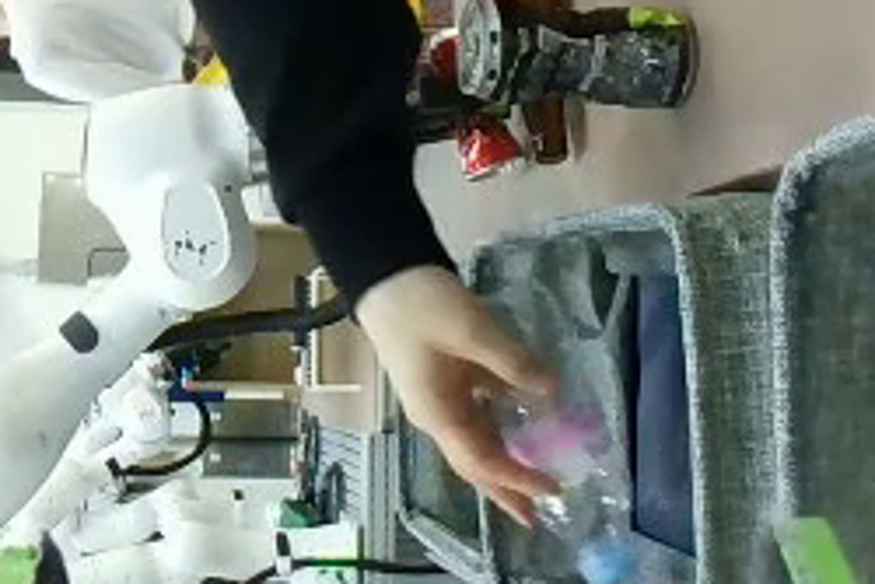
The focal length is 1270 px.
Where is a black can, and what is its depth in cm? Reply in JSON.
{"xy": [631, 54], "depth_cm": 69.7}
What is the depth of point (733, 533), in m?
0.490
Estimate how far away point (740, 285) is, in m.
0.501
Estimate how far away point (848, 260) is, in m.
0.432
